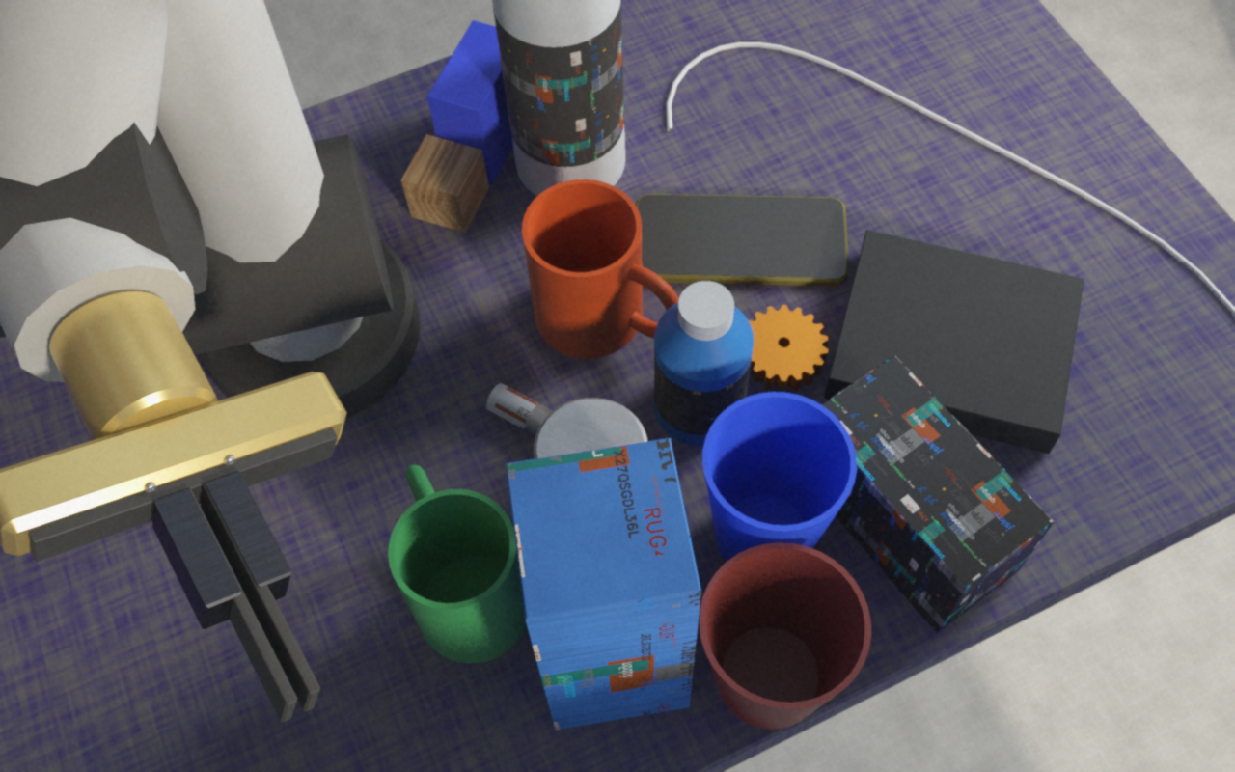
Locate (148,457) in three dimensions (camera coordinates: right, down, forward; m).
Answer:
(-0.193, 0.030, 0.523)

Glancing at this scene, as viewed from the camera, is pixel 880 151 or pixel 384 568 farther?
pixel 880 151

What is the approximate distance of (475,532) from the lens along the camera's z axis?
0.706 meters

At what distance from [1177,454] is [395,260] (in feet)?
1.625

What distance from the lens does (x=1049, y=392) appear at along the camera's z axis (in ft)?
2.488

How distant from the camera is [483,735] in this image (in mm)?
694

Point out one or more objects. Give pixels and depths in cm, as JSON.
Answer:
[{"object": "cup", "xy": [776, 471], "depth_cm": 73.1}]

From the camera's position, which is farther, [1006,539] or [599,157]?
[599,157]

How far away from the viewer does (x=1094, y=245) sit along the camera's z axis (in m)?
0.839

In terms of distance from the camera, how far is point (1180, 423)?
0.775m

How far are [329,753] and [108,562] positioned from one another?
0.181 metres

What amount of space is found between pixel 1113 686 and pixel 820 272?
42.33 inches

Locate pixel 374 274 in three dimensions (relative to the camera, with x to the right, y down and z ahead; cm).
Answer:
(-13.3, -6.1, 69.8)

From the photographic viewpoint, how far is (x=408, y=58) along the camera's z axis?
7.205ft

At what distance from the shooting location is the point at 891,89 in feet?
2.977

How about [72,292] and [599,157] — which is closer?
[72,292]

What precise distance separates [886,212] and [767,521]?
0.243m

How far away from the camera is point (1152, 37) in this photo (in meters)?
2.180
